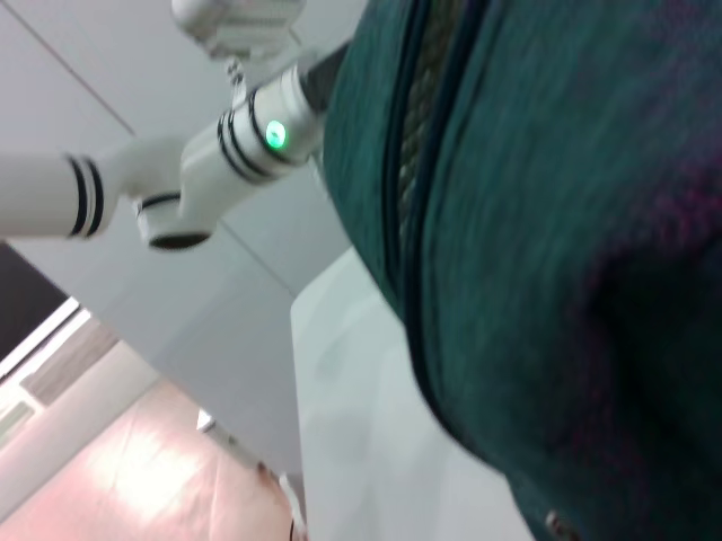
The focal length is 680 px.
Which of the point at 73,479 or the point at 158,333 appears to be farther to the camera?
the point at 73,479

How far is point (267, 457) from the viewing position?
5.314 ft

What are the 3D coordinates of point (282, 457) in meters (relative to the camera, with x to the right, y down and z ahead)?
(-0.203, 0.435, 1.619)

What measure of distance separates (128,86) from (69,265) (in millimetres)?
399

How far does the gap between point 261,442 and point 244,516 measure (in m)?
0.347

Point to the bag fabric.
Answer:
(542, 249)

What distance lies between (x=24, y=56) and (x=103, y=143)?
199 mm

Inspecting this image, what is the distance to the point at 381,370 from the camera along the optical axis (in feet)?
1.514

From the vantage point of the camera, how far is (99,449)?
2.894 meters

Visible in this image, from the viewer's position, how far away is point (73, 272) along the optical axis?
1.425 m

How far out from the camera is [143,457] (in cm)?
252.5

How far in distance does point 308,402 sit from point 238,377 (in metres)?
1.064

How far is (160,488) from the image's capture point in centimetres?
224.6

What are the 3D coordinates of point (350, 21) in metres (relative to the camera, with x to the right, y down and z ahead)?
(-0.033, -0.451, 1.231)

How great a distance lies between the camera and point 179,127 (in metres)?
1.311

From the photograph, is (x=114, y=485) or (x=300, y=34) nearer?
(x=300, y=34)

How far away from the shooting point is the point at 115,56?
1257mm

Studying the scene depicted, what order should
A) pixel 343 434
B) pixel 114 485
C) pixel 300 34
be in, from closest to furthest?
pixel 343 434 < pixel 300 34 < pixel 114 485
